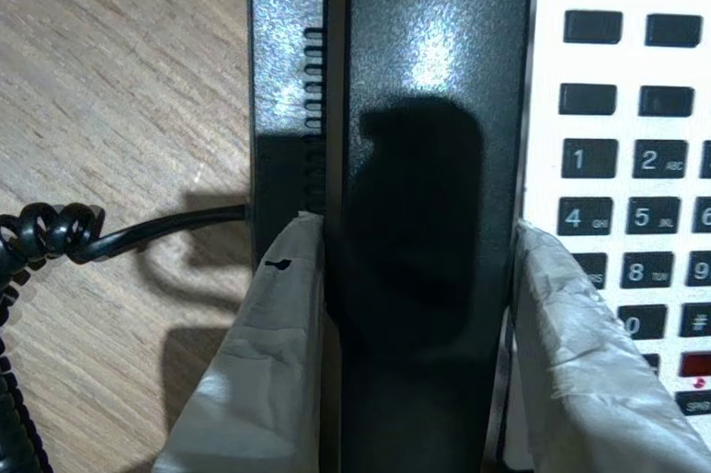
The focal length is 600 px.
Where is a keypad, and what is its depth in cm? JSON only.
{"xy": [653, 206], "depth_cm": 16.3}
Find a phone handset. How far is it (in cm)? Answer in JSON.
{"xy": [428, 160], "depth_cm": 13.2}
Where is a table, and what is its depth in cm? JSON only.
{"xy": [1, 85], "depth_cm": 17.7}
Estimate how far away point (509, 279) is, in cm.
14.2
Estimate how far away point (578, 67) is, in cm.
15.3
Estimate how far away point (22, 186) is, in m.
0.181
